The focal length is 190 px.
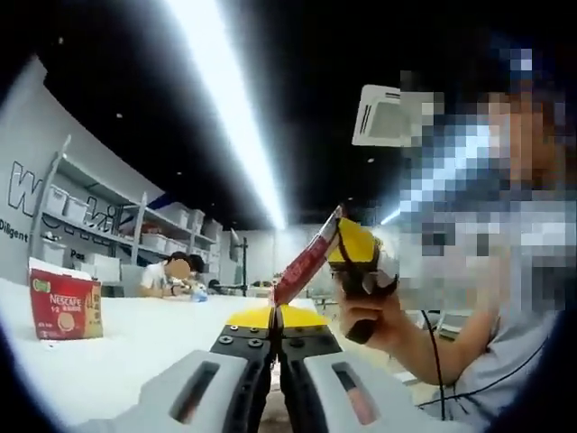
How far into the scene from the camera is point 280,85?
160.7 centimetres

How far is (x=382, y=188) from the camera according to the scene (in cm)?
347.7

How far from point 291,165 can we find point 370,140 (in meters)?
1.339

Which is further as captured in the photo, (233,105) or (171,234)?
(171,234)

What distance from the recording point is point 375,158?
104.53 inches

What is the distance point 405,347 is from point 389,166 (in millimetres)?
3249

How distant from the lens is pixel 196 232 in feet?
12.092

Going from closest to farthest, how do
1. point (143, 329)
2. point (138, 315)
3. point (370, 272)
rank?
point (370, 272), point (143, 329), point (138, 315)

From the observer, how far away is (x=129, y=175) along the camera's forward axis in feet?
7.864

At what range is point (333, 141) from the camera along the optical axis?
2408mm

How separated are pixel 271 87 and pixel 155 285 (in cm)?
214.4

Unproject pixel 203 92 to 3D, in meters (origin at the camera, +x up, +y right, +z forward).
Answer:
(1.355, -0.854, 1.582)

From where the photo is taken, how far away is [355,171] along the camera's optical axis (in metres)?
3.055

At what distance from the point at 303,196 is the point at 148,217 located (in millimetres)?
3027

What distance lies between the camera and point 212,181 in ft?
10.975

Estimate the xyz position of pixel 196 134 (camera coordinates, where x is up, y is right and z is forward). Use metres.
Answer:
(1.126, -1.152, 2.192)

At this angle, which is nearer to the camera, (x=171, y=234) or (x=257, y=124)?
(x=257, y=124)
